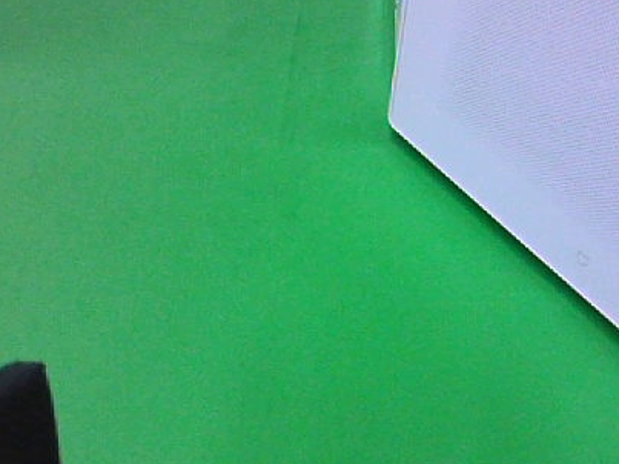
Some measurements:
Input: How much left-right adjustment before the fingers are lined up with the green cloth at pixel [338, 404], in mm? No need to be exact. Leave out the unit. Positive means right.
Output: -10
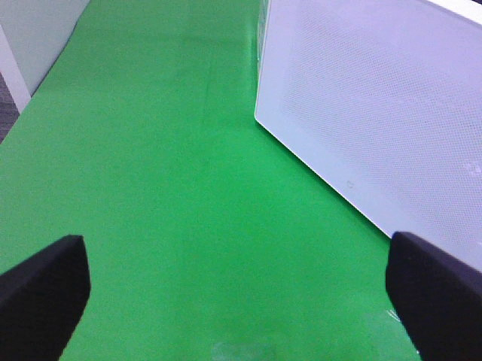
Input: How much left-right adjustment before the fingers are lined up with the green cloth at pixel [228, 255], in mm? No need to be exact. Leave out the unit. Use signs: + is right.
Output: -9
